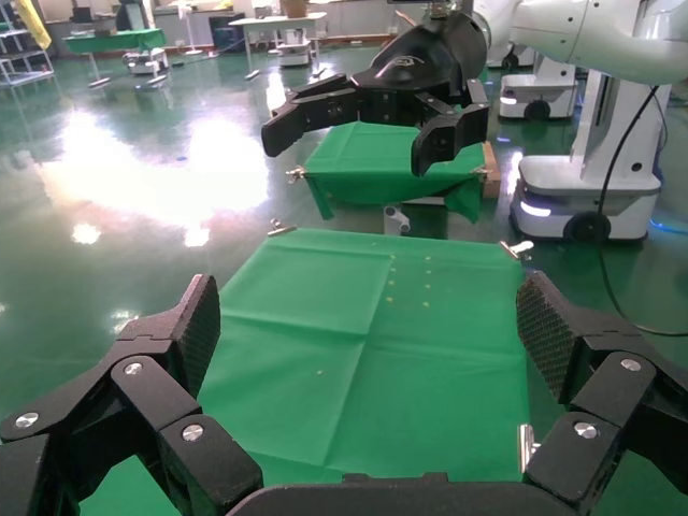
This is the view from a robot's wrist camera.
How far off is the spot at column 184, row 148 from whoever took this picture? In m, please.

3.90

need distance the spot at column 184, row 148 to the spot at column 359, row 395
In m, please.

3.63

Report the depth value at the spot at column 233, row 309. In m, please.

0.91

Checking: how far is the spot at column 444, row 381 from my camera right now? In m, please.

0.76

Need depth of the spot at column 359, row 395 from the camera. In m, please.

0.73

